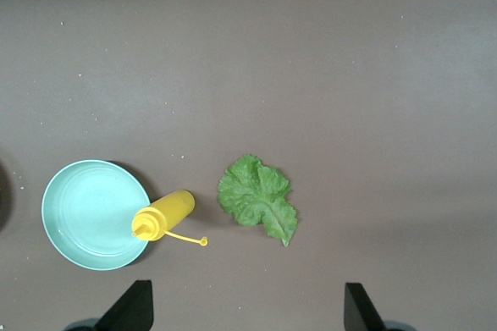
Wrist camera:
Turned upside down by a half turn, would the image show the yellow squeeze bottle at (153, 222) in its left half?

no

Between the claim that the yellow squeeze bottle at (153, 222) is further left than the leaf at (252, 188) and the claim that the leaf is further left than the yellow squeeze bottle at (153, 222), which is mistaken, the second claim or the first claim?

the second claim

